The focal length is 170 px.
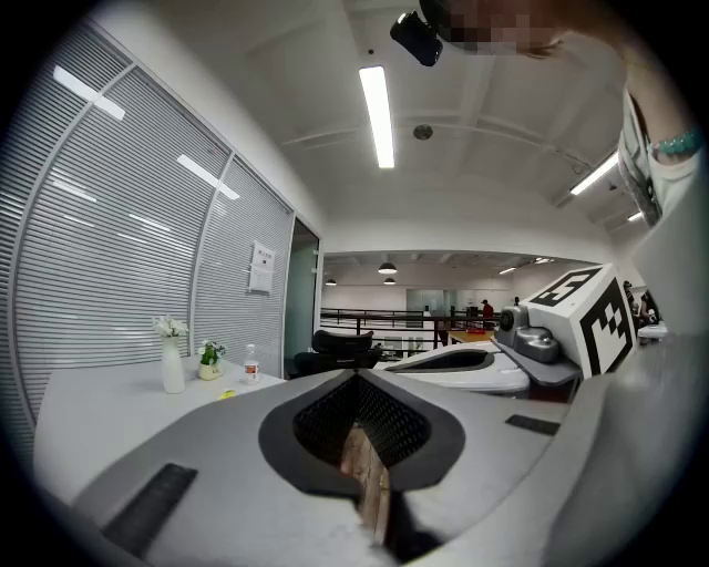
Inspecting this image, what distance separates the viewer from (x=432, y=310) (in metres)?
4.996

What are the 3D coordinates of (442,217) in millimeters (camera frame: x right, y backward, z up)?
(1625, -2798, 1232)

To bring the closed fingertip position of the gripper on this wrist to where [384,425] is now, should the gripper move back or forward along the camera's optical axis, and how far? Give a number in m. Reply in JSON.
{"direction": "back", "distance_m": 0.041}

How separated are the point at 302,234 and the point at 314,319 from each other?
1517mm

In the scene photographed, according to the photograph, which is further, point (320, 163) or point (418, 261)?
point (418, 261)

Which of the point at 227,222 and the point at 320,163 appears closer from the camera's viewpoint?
the point at 227,222

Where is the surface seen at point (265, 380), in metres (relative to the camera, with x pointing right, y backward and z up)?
(-0.465, -0.728, -0.502)

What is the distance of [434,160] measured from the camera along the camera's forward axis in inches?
93.46

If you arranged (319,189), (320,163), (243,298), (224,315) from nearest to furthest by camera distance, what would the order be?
(224,315) → (243,298) → (320,163) → (319,189)

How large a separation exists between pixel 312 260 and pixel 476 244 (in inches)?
120.15

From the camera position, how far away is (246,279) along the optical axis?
4.754 ft

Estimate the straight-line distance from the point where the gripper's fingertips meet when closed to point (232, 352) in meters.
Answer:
1.667

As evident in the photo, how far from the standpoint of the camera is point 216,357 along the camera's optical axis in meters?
0.653

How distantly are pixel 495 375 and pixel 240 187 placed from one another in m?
1.952

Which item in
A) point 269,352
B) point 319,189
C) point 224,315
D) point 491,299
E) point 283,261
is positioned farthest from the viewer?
point 491,299

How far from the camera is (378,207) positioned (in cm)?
311.0

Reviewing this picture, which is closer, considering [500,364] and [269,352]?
[500,364]

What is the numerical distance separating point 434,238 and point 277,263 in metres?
2.583

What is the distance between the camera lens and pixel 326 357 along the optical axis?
85.7 cm

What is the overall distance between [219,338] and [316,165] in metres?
3.053

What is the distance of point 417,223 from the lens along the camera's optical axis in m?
2.891

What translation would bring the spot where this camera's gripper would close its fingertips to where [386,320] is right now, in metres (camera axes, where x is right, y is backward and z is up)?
(0.780, -4.111, -0.916)

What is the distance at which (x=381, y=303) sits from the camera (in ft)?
17.035

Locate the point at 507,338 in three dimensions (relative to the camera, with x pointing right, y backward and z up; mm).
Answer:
(126, -106, -46)

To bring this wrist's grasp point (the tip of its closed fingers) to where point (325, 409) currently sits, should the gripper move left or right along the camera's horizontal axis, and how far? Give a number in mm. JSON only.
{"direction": "left", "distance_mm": 23}

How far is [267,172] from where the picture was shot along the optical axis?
1.579 meters

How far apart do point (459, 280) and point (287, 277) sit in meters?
5.176
